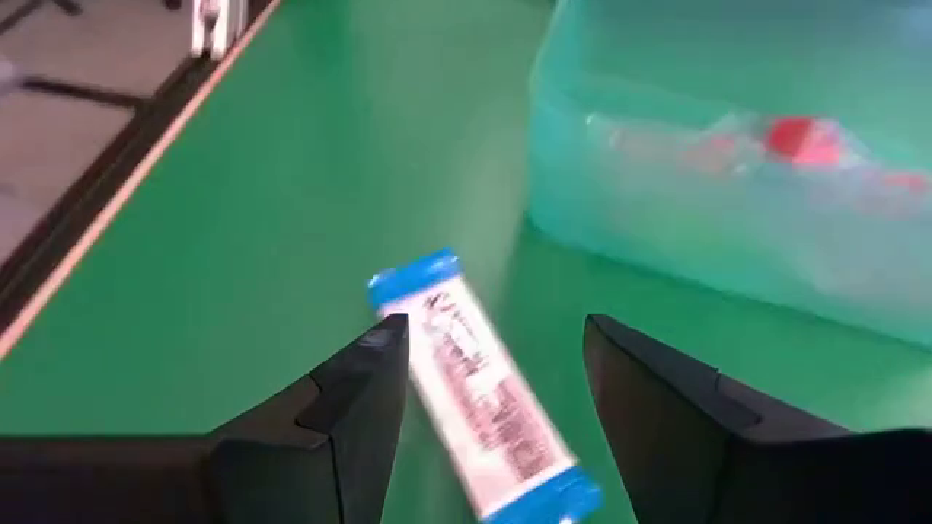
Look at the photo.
Prompt: How far to the side of the end effector does the blue-and-white bar located at (474,382) lie in millimetres? Leave out the unit. Count left as positive.
Response: +8

Prompt: What's the camera depth reading for the blue-and-white bar located at (474,382) in millimetres? Leave out the unit.
Response: 141

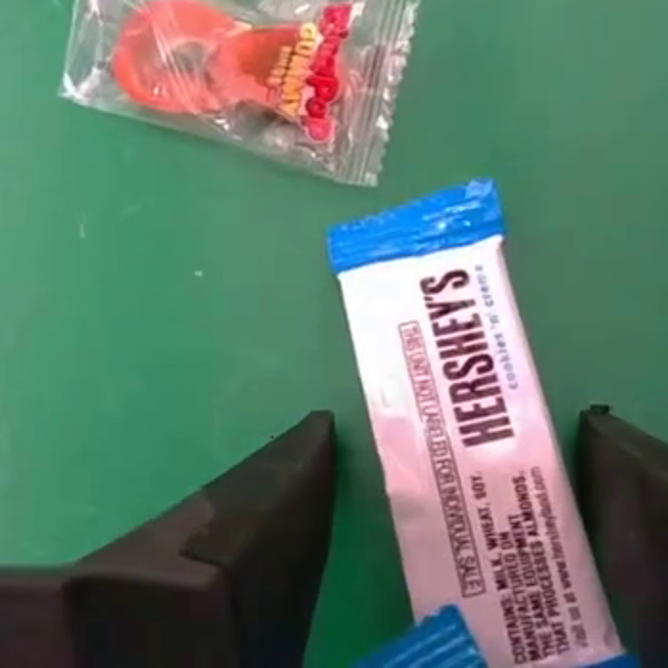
Prompt: What's the camera depth reading for the blue-and-white candy bar located at (473,429) in millimetres? Leave out the unit.
Response: 98

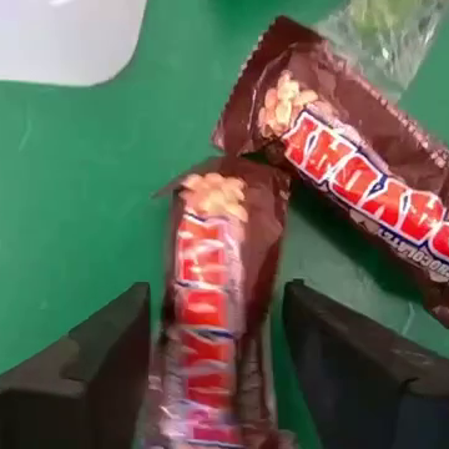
Prompt: What's the camera depth reading for the dark brown wrapped PayDay bar located at (208,327) in millimetres? Leave out the unit.
Response: 95

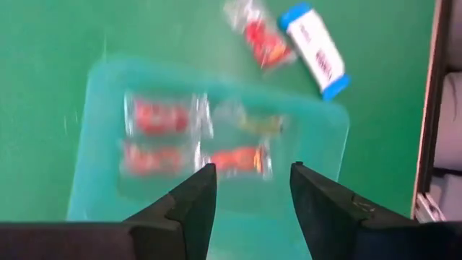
Prompt: What's the camera depth reading for the teal tub located at (339,144) in millimetres? Leave out the unit.
Response: 256

